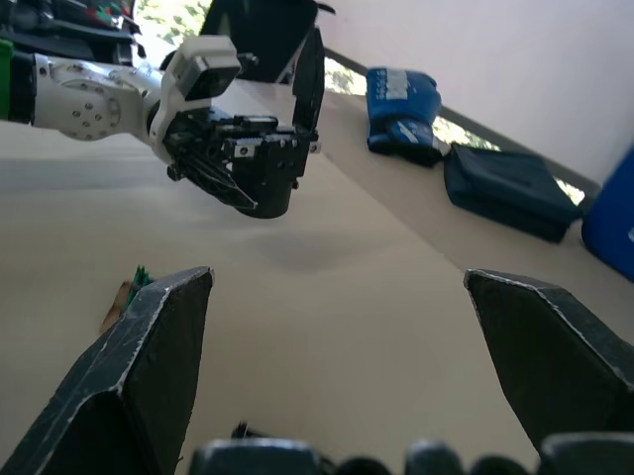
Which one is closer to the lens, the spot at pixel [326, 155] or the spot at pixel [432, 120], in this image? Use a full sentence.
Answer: Of the spot at pixel [326, 155] and the spot at pixel [432, 120], the shallower in depth is the spot at pixel [326, 155].
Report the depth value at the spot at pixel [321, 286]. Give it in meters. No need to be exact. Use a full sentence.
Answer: The z-distance from the camera to the spot at pixel [321, 286] is 0.33m.
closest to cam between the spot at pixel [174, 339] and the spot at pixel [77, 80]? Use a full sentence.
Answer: Between the spot at pixel [174, 339] and the spot at pixel [77, 80], the one that comes first in depth is the spot at pixel [174, 339].
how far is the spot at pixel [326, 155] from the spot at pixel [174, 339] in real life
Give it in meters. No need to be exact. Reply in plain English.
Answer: Straight-line distance, the spot at pixel [174, 339] to the spot at pixel [326, 155]: 0.54m.
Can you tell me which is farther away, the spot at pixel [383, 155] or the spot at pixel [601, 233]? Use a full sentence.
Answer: Of the spot at pixel [383, 155] and the spot at pixel [601, 233], the camera is farther from the spot at pixel [383, 155].
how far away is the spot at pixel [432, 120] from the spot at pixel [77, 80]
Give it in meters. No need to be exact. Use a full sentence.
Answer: Taking depth into account, the spot at pixel [77, 80] and the spot at pixel [432, 120] are 0.63m apart.
